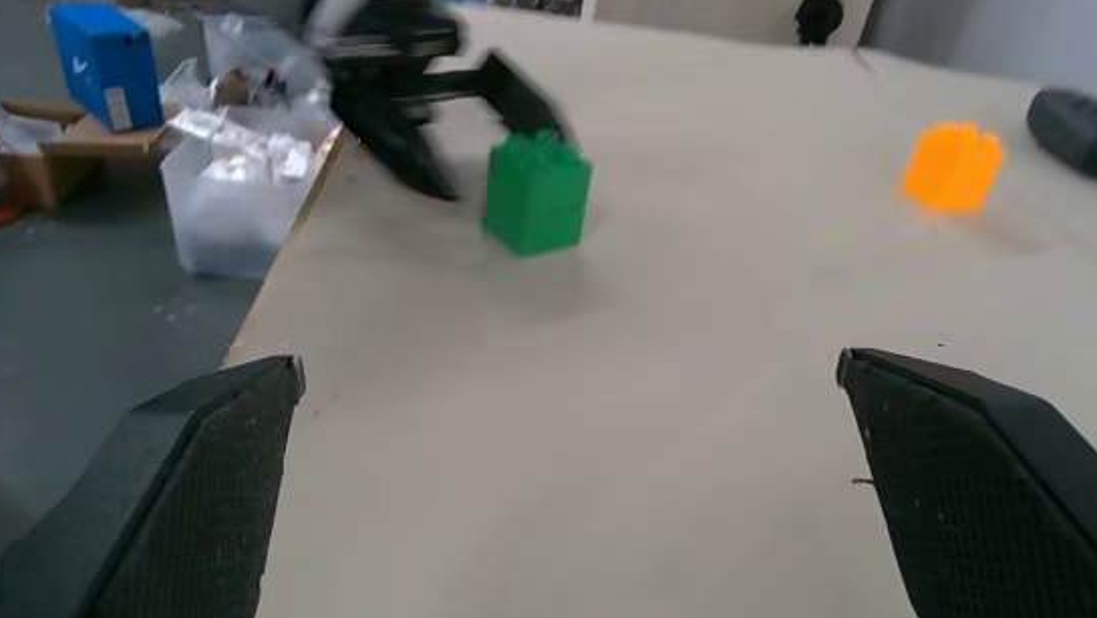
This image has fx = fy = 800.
I'd like to know the width of the orange-yellow cube at (957, 164). Measure in centimeters.
4.5
How wide should I open the fingers to get around the green cube at (540, 178)? Measure in centimeters.
4.3
What is the depth value of the green cube at (540, 178)? Measure in centimeters.
32.4
How long would a straight line from the green cube at (540, 178) to the orange-yellow cube at (957, 164) be? Measure in centimeters.
26.1
